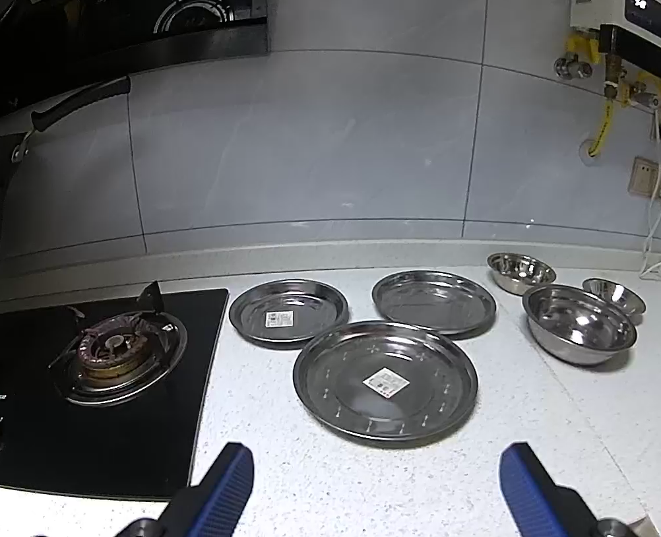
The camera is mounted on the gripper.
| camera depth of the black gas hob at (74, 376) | 0.45 m |
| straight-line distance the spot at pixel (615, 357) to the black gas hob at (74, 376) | 0.76 m |
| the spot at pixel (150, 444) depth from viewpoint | 0.36 m |
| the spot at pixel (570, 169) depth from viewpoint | 0.68 m |
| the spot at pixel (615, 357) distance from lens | 0.48 m |
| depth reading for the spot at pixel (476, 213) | 0.71 m |
